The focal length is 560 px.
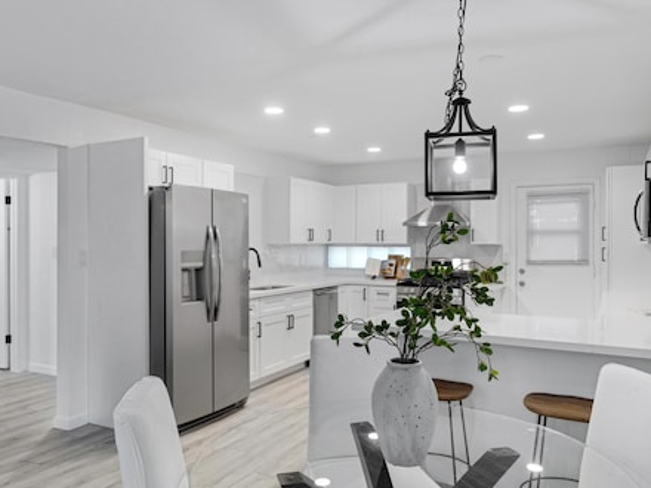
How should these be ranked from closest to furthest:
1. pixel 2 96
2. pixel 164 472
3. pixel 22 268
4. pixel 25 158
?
pixel 164 472, pixel 2 96, pixel 25 158, pixel 22 268

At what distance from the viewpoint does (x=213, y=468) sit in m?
1.92

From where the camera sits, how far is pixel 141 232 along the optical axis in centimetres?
395

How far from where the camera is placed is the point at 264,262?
635 centimetres

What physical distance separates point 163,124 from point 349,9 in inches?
111

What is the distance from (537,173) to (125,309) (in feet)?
15.4

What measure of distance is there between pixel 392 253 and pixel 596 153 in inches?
101

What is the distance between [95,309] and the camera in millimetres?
4159

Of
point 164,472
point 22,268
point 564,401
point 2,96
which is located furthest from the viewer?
point 22,268

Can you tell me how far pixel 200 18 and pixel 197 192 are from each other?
5.69 ft

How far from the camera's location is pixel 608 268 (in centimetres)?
541

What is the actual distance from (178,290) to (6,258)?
117 inches

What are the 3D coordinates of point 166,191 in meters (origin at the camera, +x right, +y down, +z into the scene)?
(-1.13, -0.37, 3.94)

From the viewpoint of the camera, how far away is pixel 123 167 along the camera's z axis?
400cm

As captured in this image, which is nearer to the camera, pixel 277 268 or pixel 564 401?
pixel 564 401

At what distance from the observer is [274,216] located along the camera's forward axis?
251 inches

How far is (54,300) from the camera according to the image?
559cm

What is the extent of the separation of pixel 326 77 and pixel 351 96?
50 centimetres

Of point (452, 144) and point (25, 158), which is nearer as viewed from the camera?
point (452, 144)

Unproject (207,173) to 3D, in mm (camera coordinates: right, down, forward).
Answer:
(-988, -589, 4679)

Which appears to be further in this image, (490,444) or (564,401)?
(564,401)

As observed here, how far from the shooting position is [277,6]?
242 cm

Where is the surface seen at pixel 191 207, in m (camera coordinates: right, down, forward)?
(-0.98, -0.26, 4.07)
